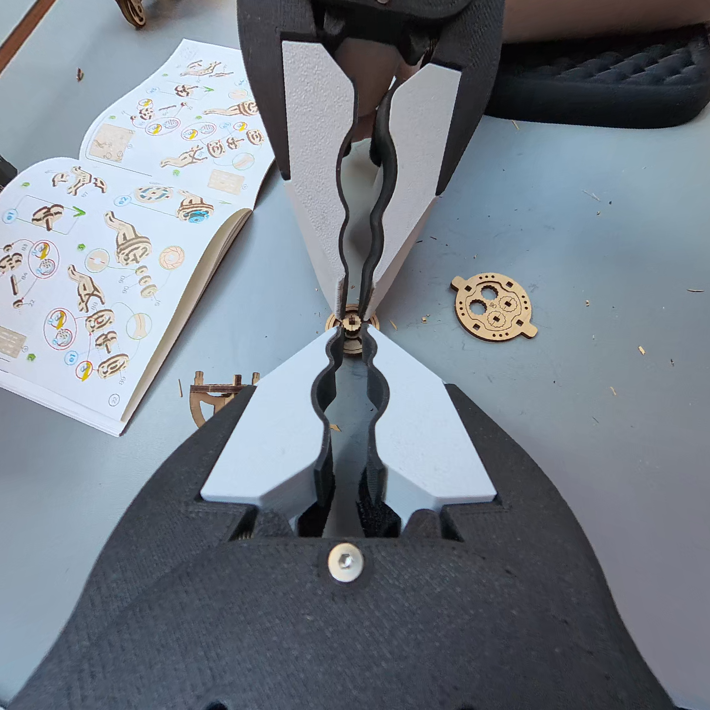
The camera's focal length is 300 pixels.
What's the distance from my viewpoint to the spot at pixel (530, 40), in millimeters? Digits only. 206
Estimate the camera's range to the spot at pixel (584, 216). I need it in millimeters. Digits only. 187
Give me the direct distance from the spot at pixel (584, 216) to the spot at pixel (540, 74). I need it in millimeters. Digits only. 107
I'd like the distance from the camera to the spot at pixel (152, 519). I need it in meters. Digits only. 0.060
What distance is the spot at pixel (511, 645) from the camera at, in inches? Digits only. 1.6
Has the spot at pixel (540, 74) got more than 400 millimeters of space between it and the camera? No
